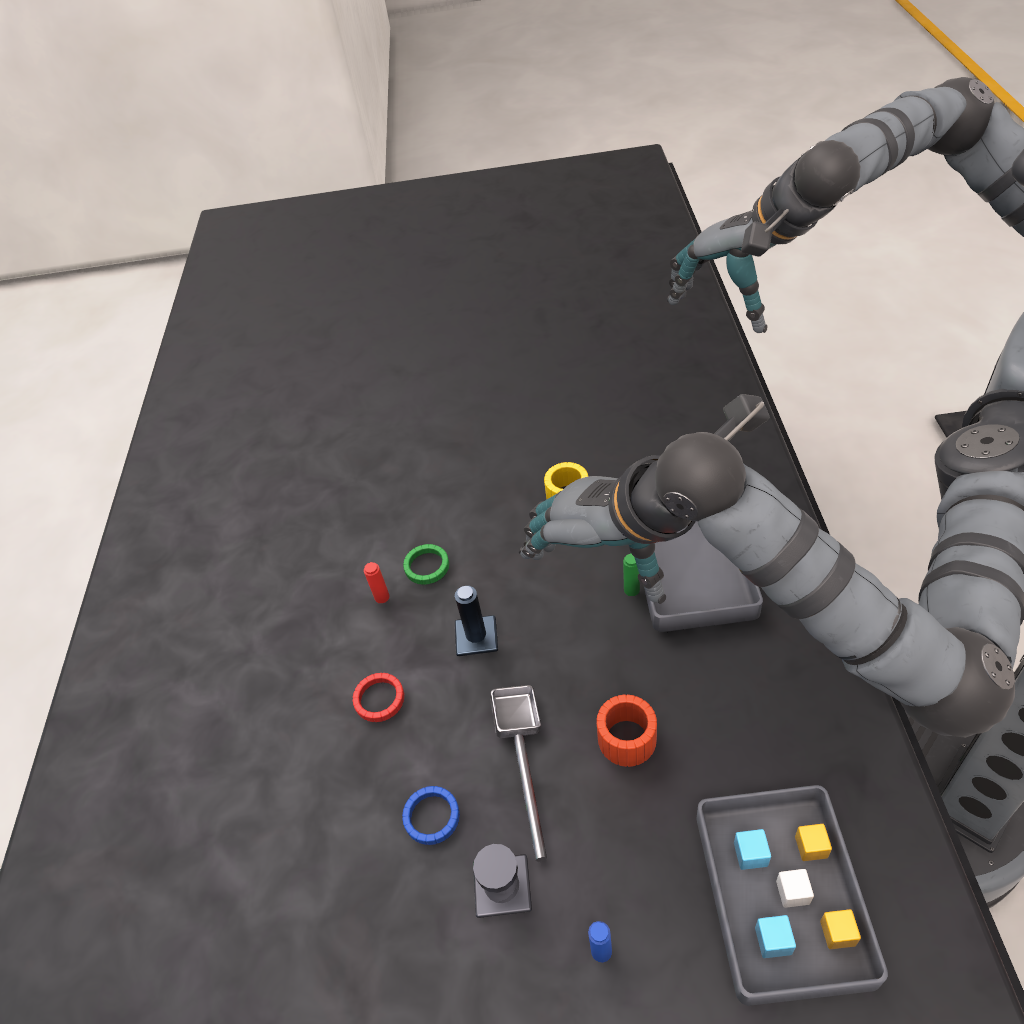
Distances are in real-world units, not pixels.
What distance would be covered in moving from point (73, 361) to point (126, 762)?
241.5 cm

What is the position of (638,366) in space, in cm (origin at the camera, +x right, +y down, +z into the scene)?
(20.0, -23.0, 136.8)

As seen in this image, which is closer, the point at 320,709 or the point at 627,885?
the point at 627,885

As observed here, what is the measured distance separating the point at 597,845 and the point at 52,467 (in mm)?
2369

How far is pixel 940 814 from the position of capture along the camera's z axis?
2.865 feet

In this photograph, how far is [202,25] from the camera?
277.0 cm

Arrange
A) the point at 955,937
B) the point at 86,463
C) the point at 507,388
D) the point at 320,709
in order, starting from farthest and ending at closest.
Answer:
the point at 86,463, the point at 507,388, the point at 320,709, the point at 955,937

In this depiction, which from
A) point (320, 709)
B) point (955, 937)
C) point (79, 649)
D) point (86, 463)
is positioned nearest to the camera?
point (955, 937)

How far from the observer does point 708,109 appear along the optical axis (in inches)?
146.11

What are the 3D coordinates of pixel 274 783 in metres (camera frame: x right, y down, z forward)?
(-0.267, 0.305, 0.970)

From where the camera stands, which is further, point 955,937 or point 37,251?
point 37,251

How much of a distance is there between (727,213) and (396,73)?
6.901 feet

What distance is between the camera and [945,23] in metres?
4.008

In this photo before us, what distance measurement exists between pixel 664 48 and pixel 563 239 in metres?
3.134

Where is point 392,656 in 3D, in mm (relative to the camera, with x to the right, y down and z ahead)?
(-147, 178, 1063)

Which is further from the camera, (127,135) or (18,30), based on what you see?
(127,135)

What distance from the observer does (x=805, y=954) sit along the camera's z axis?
79.6 cm

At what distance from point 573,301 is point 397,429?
405 millimetres

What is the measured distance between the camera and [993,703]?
615mm

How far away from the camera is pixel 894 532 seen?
2147 millimetres

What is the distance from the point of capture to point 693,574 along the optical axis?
108.8 centimetres

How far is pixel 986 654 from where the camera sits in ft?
2.044

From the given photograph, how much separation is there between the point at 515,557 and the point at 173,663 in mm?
455
